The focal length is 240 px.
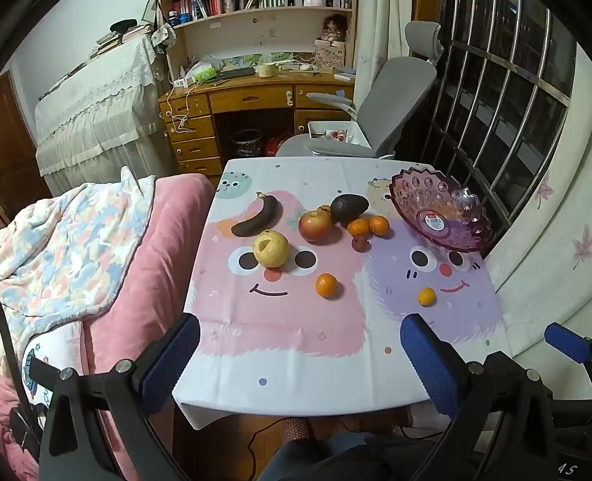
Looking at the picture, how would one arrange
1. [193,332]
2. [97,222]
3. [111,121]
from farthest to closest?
[111,121]
[97,222]
[193,332]

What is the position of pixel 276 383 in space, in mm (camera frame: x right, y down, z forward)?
(-32, 226, 330)

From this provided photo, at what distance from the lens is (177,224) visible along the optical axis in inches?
28.99

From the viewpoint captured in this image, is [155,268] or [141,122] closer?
[155,268]

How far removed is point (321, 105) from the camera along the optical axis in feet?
3.93

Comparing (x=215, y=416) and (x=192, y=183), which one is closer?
(x=215, y=416)

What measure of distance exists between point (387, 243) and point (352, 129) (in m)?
0.82

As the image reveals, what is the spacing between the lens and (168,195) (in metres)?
0.81

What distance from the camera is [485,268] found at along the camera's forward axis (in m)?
0.44

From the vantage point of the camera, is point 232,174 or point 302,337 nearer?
point 302,337

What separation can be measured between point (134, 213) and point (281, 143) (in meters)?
1.16

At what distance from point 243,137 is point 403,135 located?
117.0 centimetres

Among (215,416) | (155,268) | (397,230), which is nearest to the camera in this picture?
(215,416)

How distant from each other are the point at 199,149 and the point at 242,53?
0.81m

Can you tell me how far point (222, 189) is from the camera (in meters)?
0.62

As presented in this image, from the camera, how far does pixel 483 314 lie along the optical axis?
37.4 cm

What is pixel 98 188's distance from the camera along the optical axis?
87.4 centimetres

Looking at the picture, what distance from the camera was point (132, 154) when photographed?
1269 mm

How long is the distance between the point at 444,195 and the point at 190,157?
1519 mm

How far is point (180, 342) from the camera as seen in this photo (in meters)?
0.09

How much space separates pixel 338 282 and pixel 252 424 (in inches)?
32.44

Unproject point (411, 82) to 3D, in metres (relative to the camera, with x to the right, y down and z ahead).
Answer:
(0.396, -0.553, 0.628)

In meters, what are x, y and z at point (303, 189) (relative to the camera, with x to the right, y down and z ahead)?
(0.020, -0.129, 0.604)
